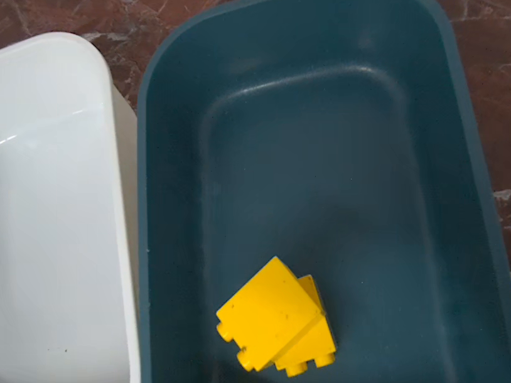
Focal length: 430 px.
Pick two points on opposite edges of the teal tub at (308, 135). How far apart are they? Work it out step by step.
Real span ≈ 16.5 cm
Edges: (140, 305), (500, 233)
Apparent span = √((500 - 140)² + (305 - 233)²) = 367 px
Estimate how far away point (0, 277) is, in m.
0.312
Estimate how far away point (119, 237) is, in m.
0.222
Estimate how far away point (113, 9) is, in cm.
34.4
